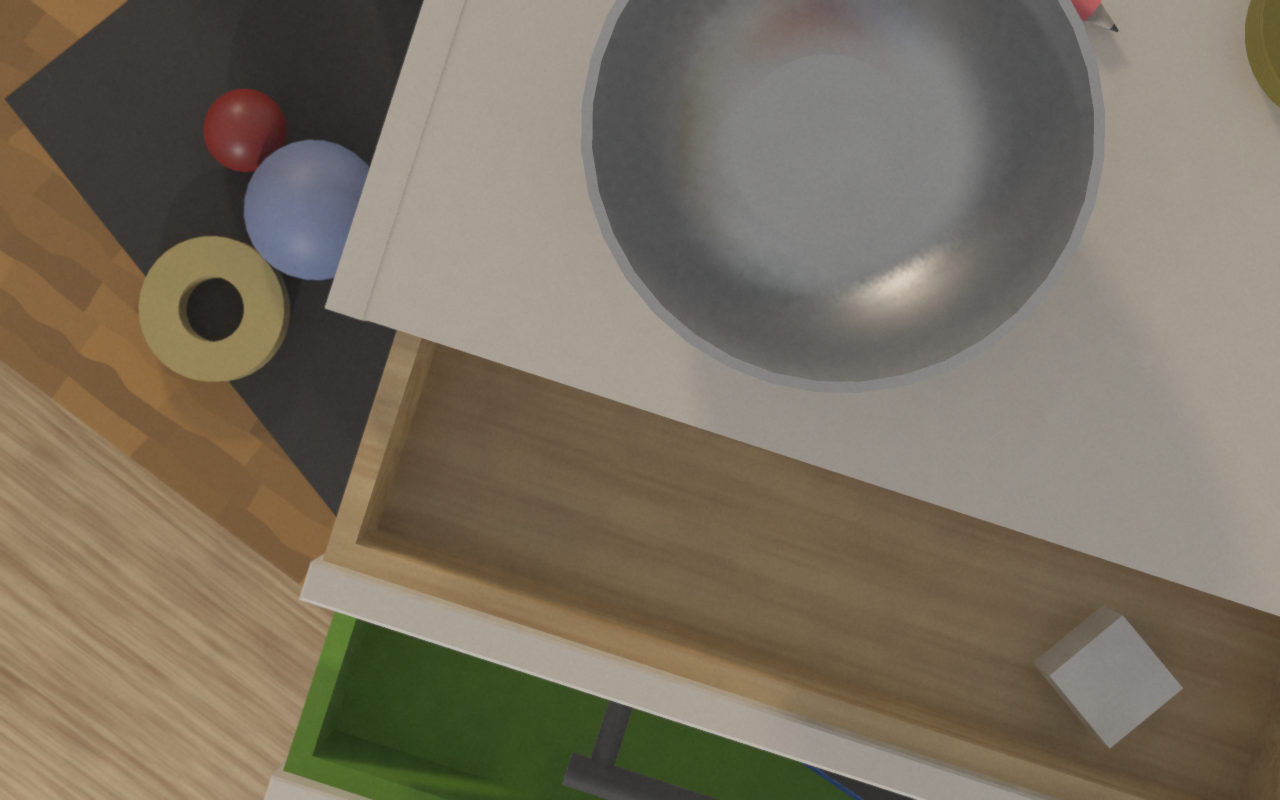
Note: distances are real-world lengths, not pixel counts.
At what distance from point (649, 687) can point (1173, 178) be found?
0.218 meters

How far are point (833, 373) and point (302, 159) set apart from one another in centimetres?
48.5

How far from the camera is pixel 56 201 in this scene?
1096mm

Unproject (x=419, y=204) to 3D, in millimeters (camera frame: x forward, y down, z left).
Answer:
(657, -58, 65)

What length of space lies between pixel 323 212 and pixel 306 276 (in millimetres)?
39

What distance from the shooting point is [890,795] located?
32.29 inches

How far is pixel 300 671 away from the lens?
1.764 meters

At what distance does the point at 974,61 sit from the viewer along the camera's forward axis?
64.2 cm

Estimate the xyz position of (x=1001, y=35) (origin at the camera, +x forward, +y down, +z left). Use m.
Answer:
(0.632, -0.104, -0.103)

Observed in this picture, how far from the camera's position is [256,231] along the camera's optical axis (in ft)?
3.422

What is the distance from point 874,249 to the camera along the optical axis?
2.141ft

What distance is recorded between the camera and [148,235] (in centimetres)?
109.6

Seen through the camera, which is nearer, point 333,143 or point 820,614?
point 820,614

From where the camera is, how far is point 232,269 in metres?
1.077

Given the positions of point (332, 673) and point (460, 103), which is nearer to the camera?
point (460, 103)

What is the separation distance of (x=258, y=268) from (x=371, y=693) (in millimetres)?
315

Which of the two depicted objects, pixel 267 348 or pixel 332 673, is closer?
pixel 332 673
